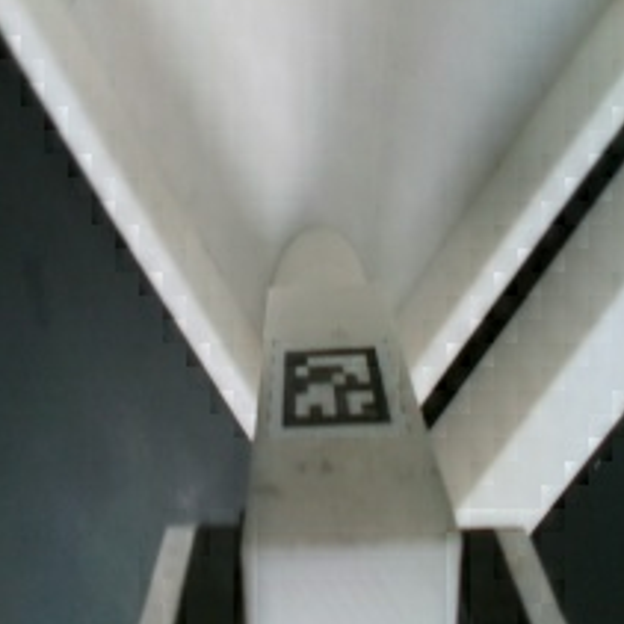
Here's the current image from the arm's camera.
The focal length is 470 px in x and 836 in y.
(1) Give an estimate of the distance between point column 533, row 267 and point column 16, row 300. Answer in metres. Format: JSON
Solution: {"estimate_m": 0.173}
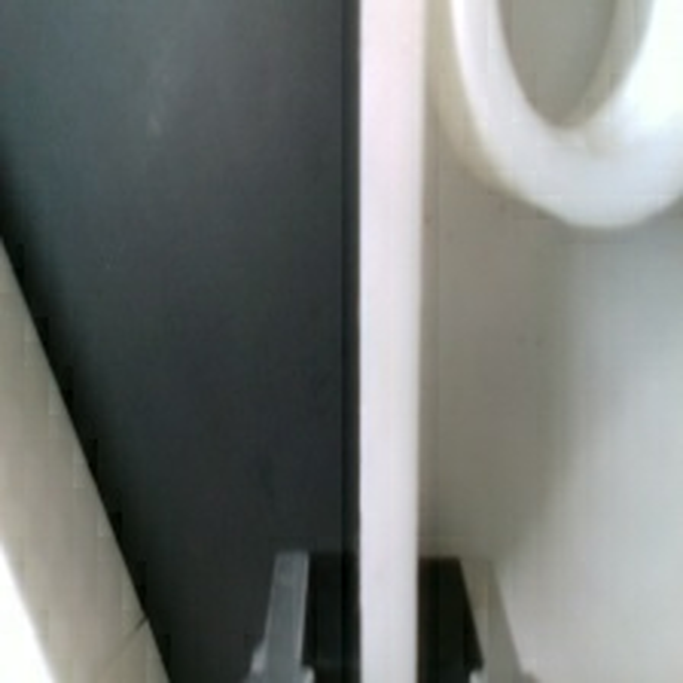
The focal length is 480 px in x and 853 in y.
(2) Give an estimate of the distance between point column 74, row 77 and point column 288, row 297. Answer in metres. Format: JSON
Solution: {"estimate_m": 0.070}
